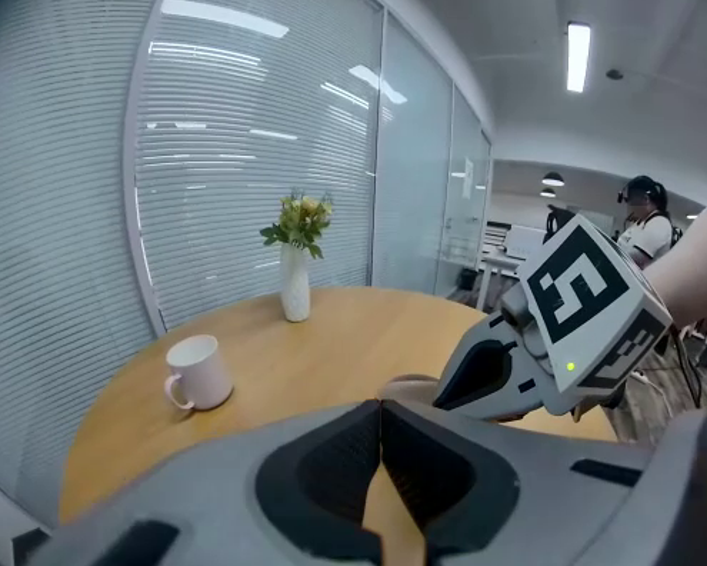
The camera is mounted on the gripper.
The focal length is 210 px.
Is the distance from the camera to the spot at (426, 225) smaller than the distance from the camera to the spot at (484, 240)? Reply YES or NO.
YES.
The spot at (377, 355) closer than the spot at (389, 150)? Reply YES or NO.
YES.
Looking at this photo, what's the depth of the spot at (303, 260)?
Around 21.1 inches.
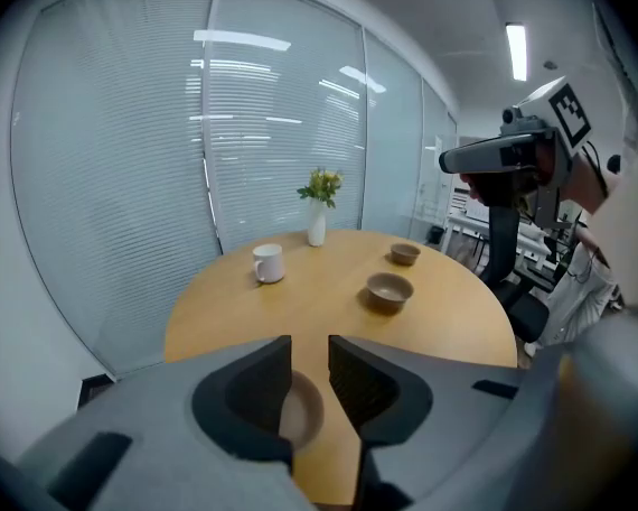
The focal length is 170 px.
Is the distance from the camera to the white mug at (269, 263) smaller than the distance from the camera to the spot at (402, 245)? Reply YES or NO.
YES.
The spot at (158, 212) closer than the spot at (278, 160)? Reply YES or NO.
YES.
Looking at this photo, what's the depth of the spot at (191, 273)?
Around 29.4 inches.
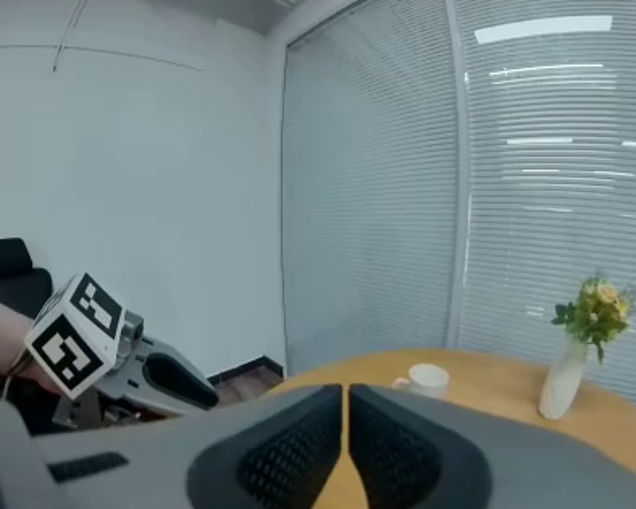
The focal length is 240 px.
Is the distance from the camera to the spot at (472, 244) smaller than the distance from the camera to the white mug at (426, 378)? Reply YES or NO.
NO.
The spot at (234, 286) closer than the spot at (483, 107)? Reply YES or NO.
NO.
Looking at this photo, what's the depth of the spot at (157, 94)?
Around 46.3 inches.
